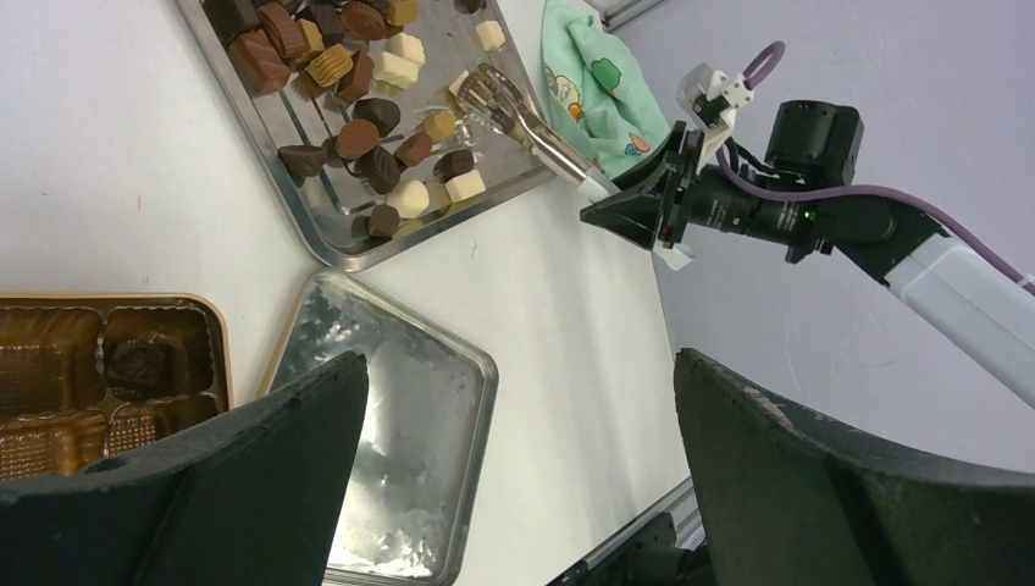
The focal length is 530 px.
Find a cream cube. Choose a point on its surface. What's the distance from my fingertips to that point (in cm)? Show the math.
Where the fingertips would meet: pixel (518, 361), depth ≈ 14.9 cm
Cream cube: pixel (404, 45), depth ≈ 44.4 cm
Forward = object depth − fingertip depth = 44.4 − 14.9 = 29.5 cm
Right of the fingertips ≈ -10.0 cm
Down from the fingertips ≈ -22.9 cm
Total distance = √(forward² + right² + down²) = √(29.5² + (-10.0)² + (-22.9)²) = 38.7 cm
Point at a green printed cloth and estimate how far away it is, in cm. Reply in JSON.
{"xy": [605, 115], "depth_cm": 66.1}
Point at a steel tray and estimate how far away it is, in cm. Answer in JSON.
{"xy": [286, 119], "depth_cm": 36.5}
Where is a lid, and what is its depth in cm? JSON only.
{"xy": [404, 521], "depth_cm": 36.8}
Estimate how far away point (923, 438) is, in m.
0.639
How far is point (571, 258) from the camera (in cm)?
60.6
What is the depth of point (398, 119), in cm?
42.3
